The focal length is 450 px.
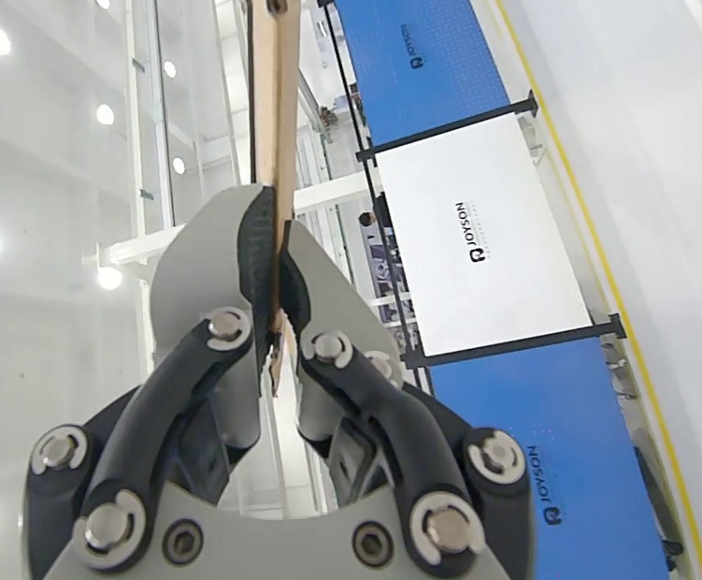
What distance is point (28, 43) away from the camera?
4313 mm

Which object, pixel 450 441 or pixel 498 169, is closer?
pixel 450 441

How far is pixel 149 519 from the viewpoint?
6.2 cm

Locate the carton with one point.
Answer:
[275,98]

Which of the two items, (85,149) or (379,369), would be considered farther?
(85,149)

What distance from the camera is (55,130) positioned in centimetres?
452.8

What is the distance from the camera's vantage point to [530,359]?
262.9 cm

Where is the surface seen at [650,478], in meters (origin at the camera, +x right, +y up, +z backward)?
(1.527, -0.959, -2.595)

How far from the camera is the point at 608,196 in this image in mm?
2256

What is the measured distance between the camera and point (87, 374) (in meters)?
4.349

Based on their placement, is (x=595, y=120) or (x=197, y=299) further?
(x=595, y=120)

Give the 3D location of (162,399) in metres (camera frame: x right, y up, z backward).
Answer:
(-0.033, -0.019, -0.076)

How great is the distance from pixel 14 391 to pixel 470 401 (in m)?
4.268

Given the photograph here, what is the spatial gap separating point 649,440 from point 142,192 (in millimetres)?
4390

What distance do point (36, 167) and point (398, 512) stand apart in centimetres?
568.5

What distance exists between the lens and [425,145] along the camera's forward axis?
2919 millimetres

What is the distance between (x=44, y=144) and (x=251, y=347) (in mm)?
5748

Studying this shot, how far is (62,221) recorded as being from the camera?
4543mm
